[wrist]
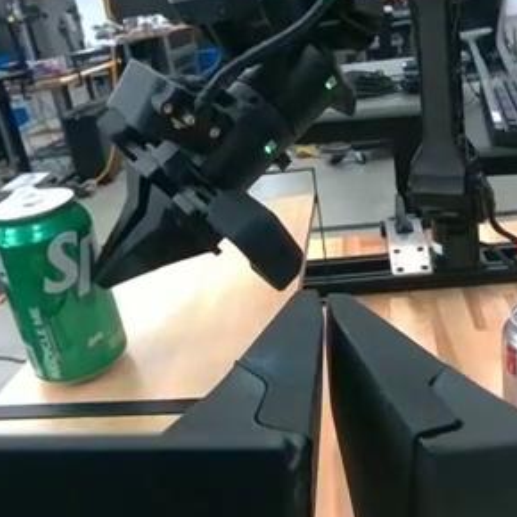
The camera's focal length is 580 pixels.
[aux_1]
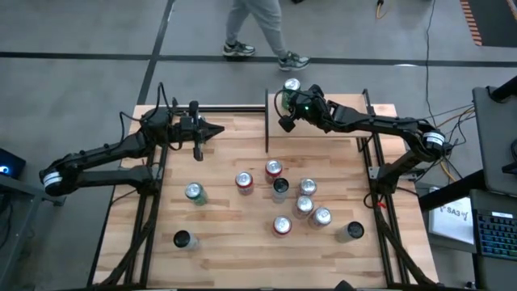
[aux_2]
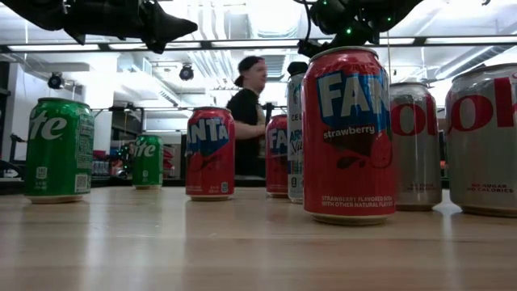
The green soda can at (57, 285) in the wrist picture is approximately 2.1 inches in width.
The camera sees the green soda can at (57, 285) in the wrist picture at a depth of 14.3 inches.
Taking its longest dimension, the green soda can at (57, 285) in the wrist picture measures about 5.1 inches.
